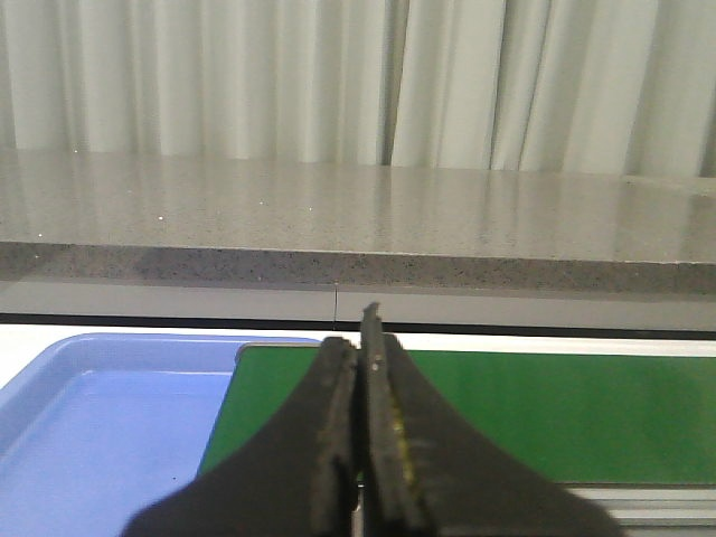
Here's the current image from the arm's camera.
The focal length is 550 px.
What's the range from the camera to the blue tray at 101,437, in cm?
That's 42.3 centimeters.
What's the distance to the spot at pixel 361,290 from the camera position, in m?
Looks like 0.609 meters.
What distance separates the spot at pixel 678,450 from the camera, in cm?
Looks like 33.9 centimeters.
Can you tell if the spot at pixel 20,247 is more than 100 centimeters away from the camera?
no
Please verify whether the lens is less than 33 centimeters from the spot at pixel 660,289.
no
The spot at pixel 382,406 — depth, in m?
It's roughly 0.083 meters from the lens.
